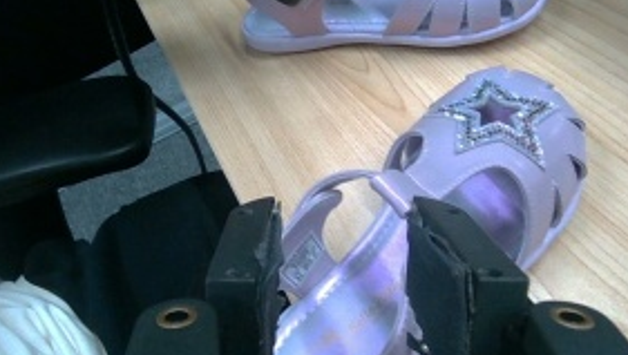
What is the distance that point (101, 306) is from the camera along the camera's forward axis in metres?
0.294

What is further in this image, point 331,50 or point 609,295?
point 331,50

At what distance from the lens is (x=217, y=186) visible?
35.7cm

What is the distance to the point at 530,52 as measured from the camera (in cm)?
26.8

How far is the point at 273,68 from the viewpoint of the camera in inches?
12.12

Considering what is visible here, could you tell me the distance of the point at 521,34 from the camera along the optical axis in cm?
27.8

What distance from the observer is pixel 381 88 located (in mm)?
276

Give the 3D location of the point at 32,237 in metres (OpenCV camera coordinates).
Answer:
(-0.230, 0.049, 0.388)

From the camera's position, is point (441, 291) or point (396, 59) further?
point (396, 59)

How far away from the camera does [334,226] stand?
0.225 metres

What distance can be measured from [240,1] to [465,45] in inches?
6.83

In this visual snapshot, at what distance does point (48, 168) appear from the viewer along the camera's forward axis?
0.326 metres

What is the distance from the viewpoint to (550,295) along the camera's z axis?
18.5 cm

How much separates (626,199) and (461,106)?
0.083m

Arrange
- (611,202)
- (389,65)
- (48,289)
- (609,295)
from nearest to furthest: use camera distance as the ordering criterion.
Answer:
(609,295)
(611,202)
(389,65)
(48,289)

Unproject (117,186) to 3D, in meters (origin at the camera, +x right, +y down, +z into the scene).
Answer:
(-0.476, 0.022, 1.165)

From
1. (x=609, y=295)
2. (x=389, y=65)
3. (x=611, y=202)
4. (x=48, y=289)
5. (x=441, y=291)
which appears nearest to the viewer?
(x=441, y=291)

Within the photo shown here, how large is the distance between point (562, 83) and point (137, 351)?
0.249 meters

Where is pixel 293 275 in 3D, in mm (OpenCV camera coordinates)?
(-7, 36, 174)

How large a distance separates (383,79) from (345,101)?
1.01 inches

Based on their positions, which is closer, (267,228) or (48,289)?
(267,228)

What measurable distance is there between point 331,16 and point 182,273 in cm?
18.7
